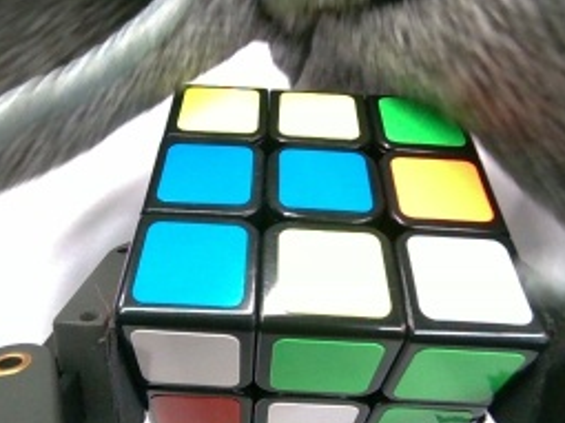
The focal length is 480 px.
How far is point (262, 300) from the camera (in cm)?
6.9
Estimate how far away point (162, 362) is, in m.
0.07
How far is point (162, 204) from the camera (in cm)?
8.0
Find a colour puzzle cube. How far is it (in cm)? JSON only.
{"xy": [331, 328], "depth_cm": 6.7}
